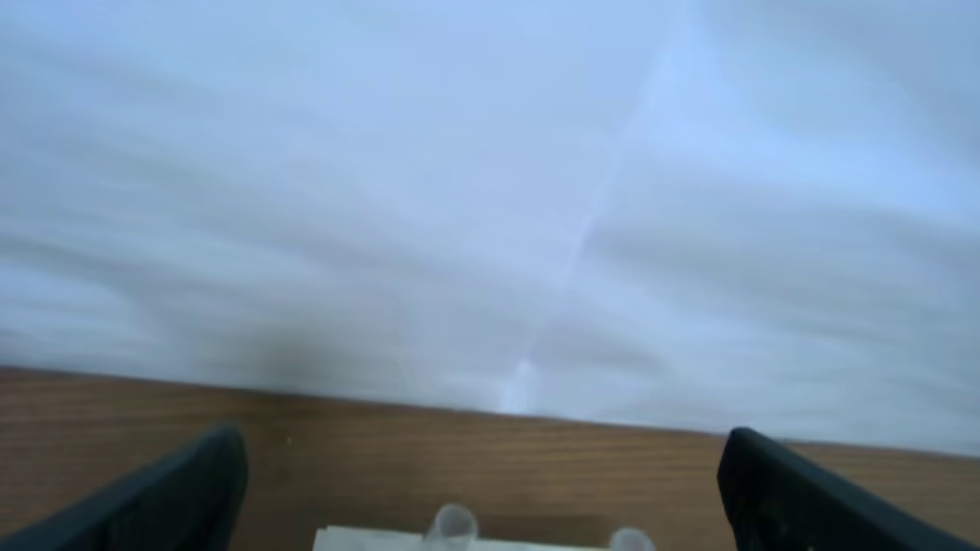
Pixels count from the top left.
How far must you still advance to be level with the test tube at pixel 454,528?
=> About 0.084 m
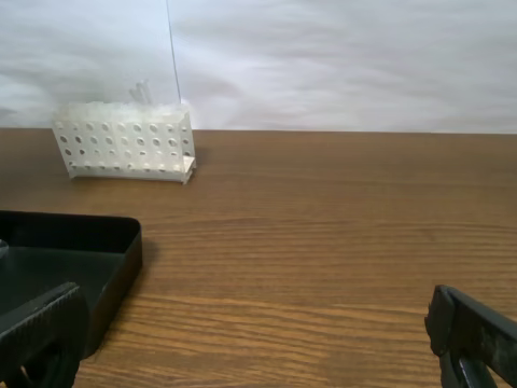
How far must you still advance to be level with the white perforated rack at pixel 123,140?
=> About 0.365 m
